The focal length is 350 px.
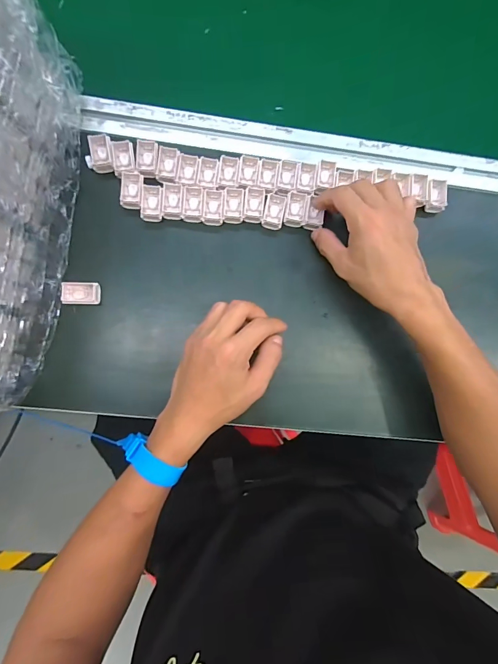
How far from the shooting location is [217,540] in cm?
37.7

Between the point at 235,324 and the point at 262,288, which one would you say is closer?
the point at 235,324

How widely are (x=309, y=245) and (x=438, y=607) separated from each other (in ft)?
1.093

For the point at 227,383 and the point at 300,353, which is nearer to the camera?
the point at 227,383

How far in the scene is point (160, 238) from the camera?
1.228 ft

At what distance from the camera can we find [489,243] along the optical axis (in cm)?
41.3

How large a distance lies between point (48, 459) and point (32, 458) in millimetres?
52

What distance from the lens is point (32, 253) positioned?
1.094ft

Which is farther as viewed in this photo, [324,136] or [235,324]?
[324,136]

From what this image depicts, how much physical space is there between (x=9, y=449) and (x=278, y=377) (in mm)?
1097

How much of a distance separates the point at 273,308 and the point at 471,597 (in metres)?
0.290

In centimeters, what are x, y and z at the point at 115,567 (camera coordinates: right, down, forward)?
(-11.3, 20.0, 29.6)

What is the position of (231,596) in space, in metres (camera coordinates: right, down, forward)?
(-0.015, 0.219, 0.290)

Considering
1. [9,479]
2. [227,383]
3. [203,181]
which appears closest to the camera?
[227,383]

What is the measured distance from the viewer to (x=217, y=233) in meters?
0.381

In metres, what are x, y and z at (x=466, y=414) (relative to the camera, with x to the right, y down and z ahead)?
(0.199, 0.075, 0.320)

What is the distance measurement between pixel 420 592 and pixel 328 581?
7.1 centimetres

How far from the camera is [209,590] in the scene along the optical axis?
310 millimetres

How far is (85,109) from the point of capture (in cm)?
38.0

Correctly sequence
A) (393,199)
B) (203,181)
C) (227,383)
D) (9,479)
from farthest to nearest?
(9,479)
(203,181)
(393,199)
(227,383)

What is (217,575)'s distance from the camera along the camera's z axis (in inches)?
12.87

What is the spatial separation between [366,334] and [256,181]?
21.0 centimetres

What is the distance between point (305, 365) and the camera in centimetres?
38.1
